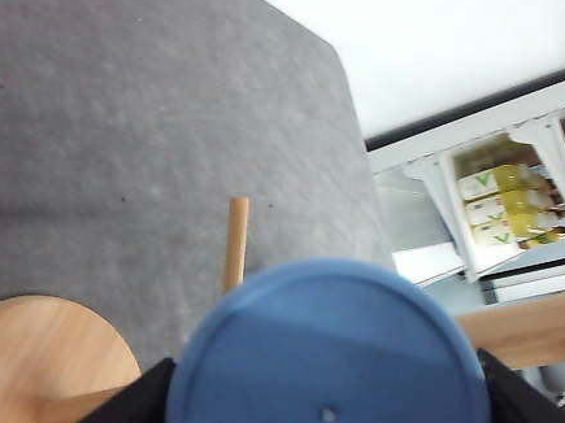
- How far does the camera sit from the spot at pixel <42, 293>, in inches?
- 15.4in
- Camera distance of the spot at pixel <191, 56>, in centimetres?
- 62.1cm
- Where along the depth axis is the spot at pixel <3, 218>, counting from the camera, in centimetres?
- 38.4cm
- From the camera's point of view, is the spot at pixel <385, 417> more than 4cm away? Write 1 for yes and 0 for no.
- 1
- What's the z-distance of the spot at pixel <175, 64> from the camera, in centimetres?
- 59.3cm
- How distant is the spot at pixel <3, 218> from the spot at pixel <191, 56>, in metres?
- 0.300m
